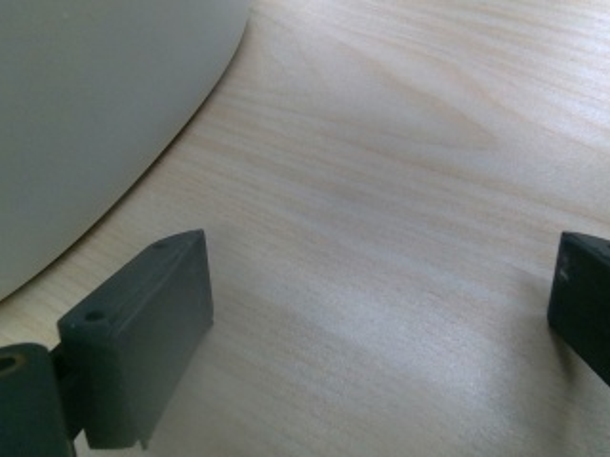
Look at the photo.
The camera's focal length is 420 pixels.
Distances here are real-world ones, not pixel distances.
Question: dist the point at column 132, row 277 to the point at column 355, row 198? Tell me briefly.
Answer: 7.1 cm

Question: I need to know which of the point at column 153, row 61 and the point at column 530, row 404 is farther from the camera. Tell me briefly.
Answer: the point at column 153, row 61

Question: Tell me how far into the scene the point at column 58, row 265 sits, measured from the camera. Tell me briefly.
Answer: About 11.9 cm from the camera.

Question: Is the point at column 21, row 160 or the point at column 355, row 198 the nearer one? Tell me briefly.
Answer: Pretty sure it's the point at column 21, row 160.

